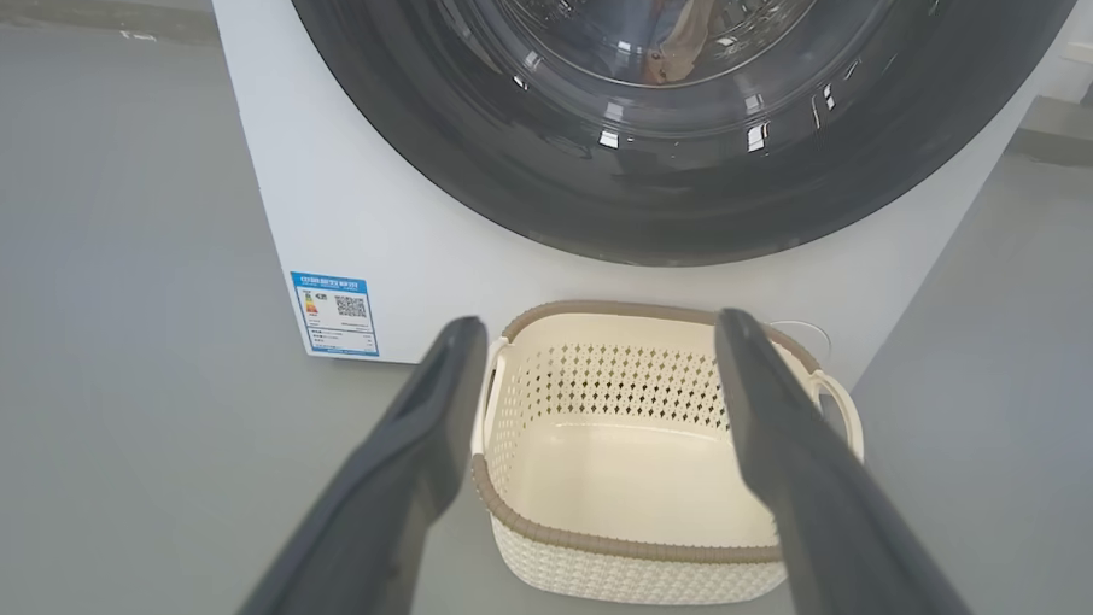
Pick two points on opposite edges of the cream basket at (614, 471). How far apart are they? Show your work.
Actual size: about 23.7 cm
Endpoints: (564, 303), (654, 604)
Size in pixels = sqrt((654 - 564)^2 + (604 - 303)^2) = 314 px
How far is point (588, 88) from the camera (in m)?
0.42
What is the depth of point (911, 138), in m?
0.39
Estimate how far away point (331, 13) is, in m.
0.35
